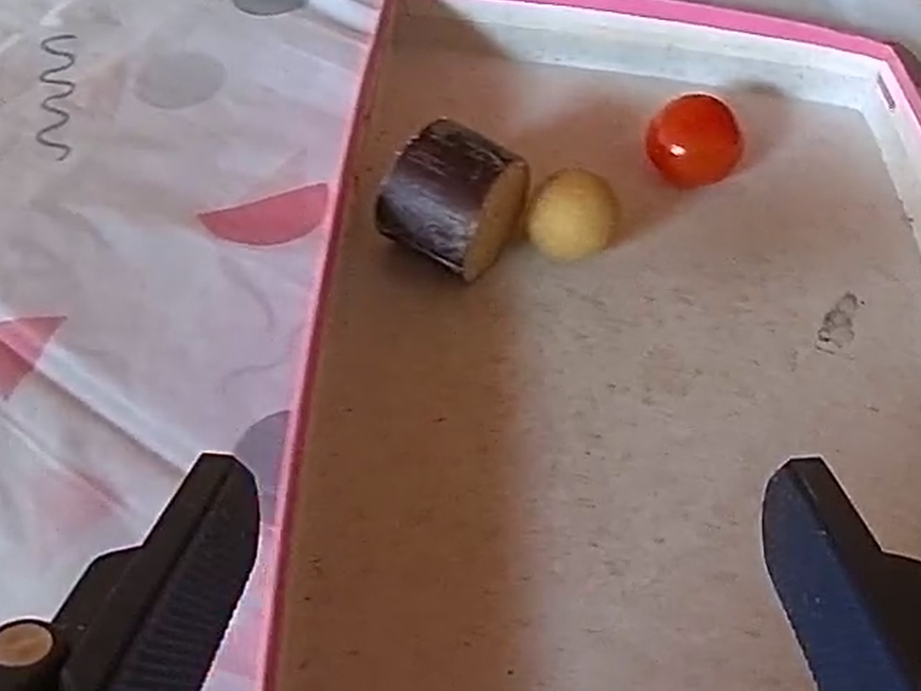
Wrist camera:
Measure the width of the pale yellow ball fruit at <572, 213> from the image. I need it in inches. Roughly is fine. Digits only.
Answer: 1
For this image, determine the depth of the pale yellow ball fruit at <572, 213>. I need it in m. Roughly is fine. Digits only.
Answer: 0.22
